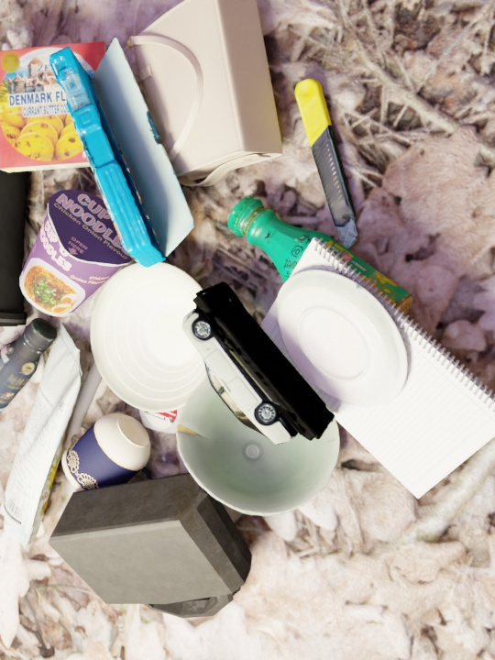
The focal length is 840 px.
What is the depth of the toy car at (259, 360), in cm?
88.5
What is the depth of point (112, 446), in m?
0.998
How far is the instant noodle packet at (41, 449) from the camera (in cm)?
109.1
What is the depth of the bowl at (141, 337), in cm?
99.6
